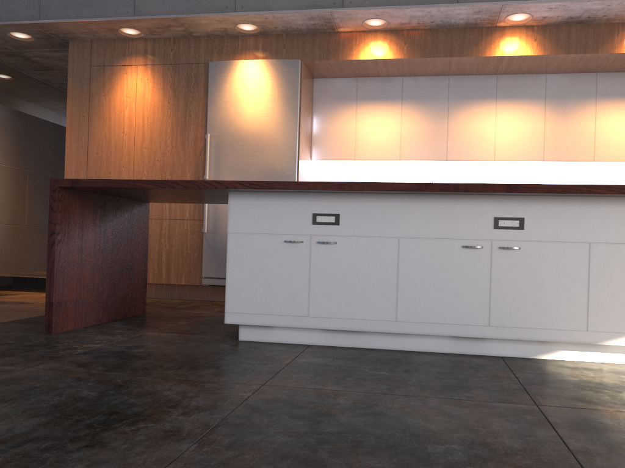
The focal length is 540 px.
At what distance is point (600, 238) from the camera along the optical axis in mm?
2933

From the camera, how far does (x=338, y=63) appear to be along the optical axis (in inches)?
213

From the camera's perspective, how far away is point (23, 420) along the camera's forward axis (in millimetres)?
1743

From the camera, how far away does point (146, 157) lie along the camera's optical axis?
18.5 feet

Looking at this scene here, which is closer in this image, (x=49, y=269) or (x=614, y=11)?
(x=49, y=269)

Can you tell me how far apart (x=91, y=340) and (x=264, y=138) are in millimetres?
2837

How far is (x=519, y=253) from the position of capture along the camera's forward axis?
9.84 feet

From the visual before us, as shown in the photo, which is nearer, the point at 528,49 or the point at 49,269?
the point at 49,269

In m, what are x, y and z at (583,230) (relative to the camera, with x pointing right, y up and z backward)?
(1.35, 0.08, -2.95)

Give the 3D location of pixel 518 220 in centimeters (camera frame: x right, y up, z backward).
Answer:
(101, 14, -300)

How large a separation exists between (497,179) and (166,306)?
3641 millimetres

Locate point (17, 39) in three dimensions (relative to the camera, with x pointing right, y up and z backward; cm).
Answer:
(-341, 221, -580)

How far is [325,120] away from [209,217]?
1633 millimetres

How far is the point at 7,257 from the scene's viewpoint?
6.47 metres

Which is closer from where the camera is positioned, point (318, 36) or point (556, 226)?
point (556, 226)

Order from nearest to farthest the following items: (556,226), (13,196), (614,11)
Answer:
(556,226)
(614,11)
(13,196)

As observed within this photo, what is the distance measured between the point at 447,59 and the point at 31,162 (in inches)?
206

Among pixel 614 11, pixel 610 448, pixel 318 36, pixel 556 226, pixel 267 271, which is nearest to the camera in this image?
pixel 610 448

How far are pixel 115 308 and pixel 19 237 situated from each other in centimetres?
354

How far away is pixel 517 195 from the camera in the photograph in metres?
3.00

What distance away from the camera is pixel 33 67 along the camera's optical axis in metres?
6.74

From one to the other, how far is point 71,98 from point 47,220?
210 cm

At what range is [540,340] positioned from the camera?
2.98m
